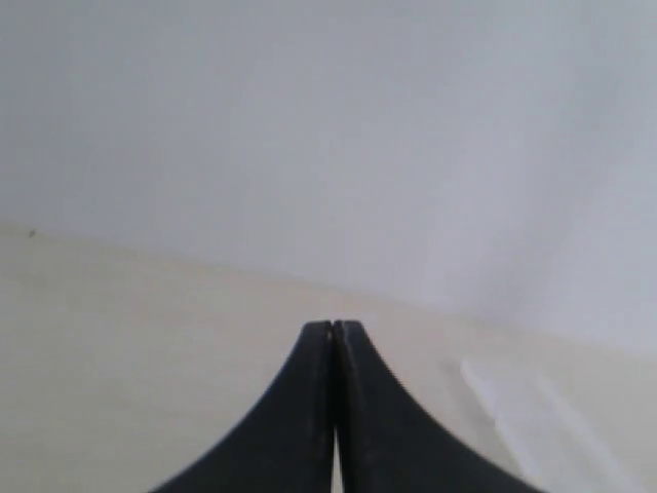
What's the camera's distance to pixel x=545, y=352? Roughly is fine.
0.71 metres

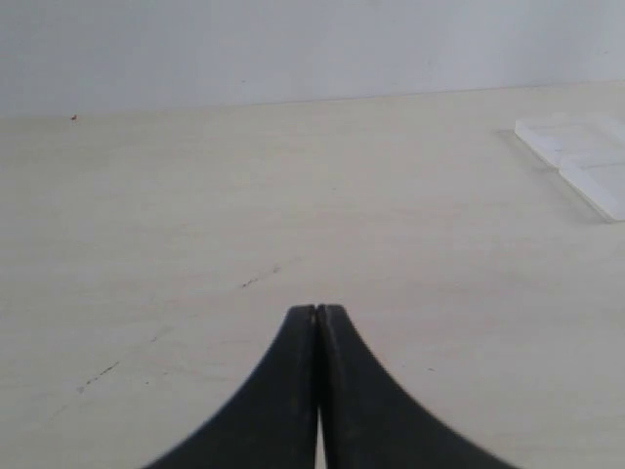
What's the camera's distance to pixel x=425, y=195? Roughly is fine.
0.47 metres

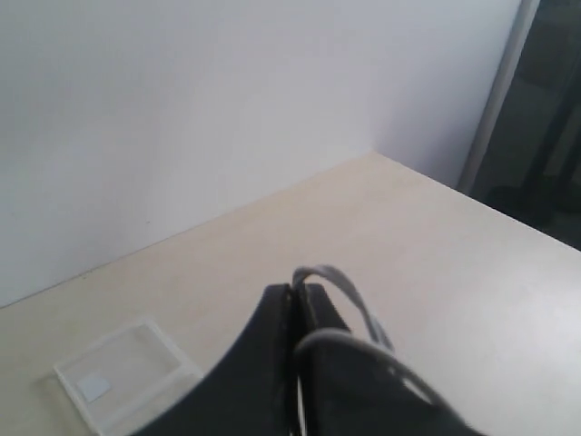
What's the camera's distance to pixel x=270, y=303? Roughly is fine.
0.10 metres

